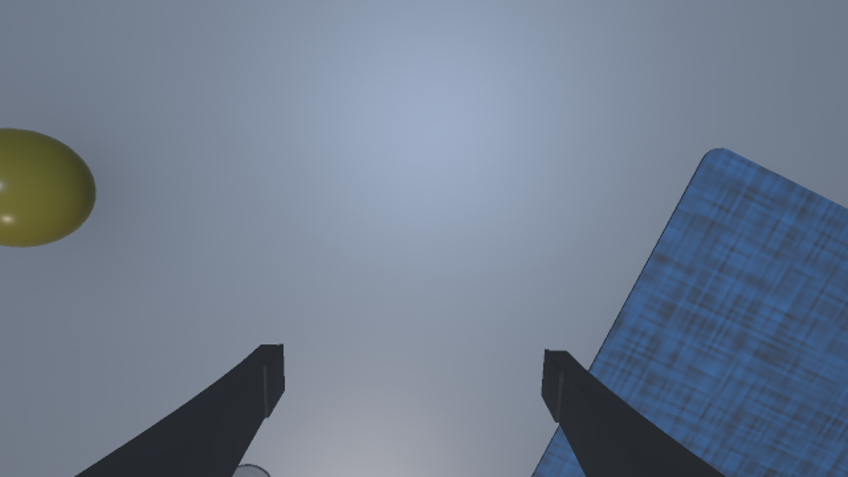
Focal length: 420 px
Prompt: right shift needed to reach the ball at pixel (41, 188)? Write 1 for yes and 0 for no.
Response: 0

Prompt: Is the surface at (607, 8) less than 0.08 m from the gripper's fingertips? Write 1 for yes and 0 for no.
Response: 0

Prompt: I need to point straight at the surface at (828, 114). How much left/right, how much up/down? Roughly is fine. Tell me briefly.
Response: Shift 0.19 m right and 0.09 m up.

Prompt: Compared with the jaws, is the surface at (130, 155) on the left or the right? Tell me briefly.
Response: I'd say left.

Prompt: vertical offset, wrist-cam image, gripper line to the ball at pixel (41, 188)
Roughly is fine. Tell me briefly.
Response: Shift 0.06 m up to line up.

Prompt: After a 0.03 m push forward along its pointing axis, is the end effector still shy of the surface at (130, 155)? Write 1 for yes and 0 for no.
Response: 1

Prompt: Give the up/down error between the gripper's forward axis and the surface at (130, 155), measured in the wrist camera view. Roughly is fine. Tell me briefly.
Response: 0.08 m up relative to the gripper axis.

